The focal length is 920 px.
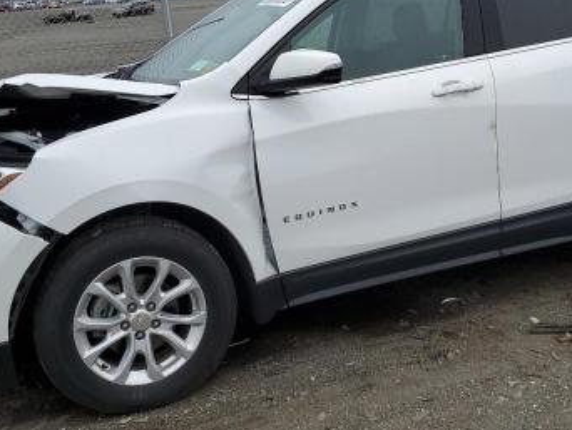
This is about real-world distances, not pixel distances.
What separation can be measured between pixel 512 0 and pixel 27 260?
2472 mm

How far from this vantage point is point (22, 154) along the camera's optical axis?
3.60m

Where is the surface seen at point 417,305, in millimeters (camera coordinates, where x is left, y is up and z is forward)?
(-669, -459, 4675)

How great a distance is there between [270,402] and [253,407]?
74 millimetres

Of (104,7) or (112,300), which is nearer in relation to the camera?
(112,300)

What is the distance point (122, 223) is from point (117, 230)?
0.04m

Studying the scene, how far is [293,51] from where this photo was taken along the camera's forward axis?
12.4 ft

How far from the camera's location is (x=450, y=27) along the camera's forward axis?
13.6ft

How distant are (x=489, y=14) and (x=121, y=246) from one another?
200 cm

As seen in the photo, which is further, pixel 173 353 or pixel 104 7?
pixel 104 7

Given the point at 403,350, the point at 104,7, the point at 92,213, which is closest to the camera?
the point at 92,213

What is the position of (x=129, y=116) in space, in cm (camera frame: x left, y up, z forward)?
(62, 39, 367)

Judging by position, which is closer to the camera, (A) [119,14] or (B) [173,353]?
(B) [173,353]

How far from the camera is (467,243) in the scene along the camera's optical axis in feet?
13.7

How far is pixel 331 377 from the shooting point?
3934 millimetres

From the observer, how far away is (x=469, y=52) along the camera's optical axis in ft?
13.5

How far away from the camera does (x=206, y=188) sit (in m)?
3.66

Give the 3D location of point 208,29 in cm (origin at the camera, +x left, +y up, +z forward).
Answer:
(39, 94, 462)

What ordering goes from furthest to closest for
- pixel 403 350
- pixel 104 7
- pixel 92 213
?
1. pixel 104 7
2. pixel 403 350
3. pixel 92 213

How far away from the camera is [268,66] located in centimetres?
382

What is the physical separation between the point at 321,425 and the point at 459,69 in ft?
5.49

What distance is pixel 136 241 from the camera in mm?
3562

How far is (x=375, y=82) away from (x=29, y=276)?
1623mm
